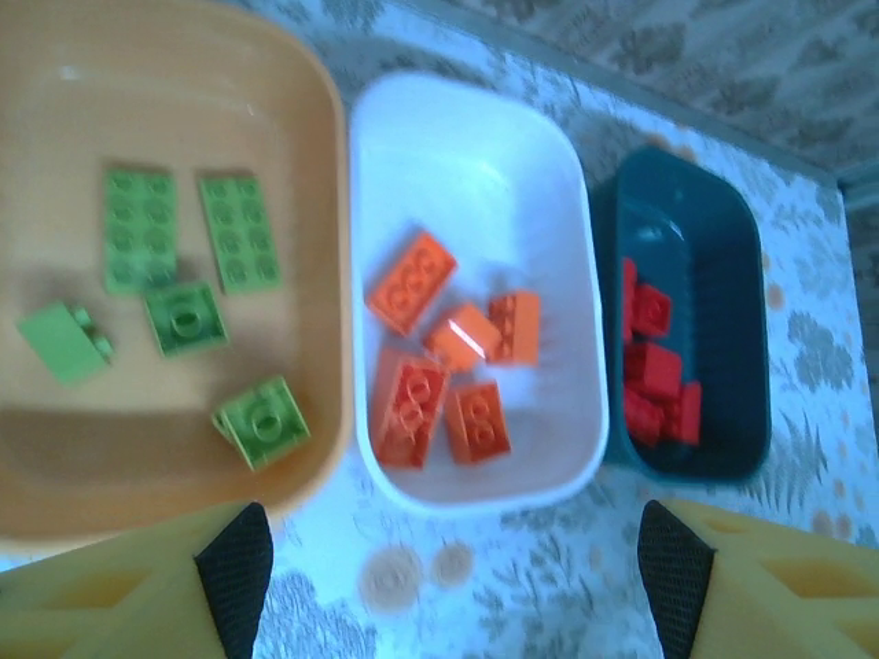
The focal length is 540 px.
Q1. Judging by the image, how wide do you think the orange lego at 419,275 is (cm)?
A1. 3.1 cm.

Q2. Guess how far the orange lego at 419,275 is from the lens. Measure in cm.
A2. 33.8 cm.

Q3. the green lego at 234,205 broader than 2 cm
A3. Yes.

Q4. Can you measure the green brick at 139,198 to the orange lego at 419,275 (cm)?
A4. 15.9 cm.

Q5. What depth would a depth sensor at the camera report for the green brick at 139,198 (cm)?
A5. 27.3 cm.

